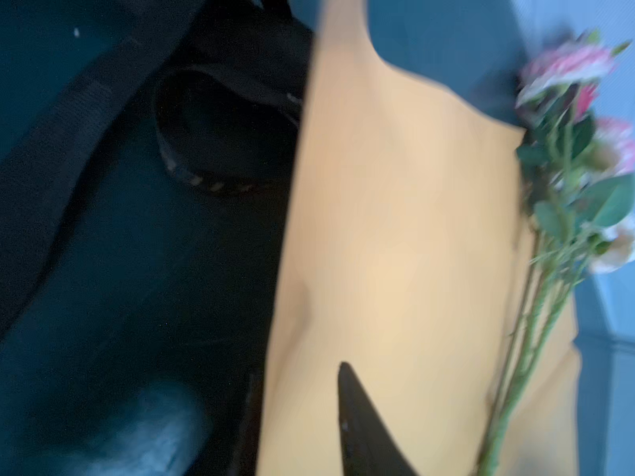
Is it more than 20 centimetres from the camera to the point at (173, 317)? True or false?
False.
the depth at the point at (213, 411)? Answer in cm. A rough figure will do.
10 centimetres or so.
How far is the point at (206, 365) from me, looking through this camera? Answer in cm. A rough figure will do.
Close to 10 centimetres.
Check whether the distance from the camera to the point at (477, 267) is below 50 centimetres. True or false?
True.
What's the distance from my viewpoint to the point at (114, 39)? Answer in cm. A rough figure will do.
Looks like 8 centimetres.
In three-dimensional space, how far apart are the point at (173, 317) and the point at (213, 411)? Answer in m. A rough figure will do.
Roughly 0.04 metres in a straight line.
